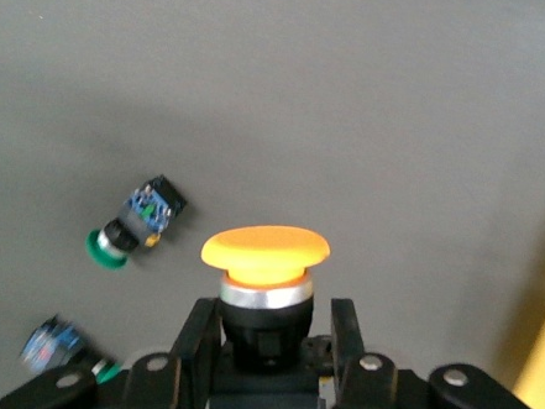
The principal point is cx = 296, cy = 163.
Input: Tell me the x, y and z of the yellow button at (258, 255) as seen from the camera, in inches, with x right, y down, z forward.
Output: (-0.4, 1.0, 5.4)
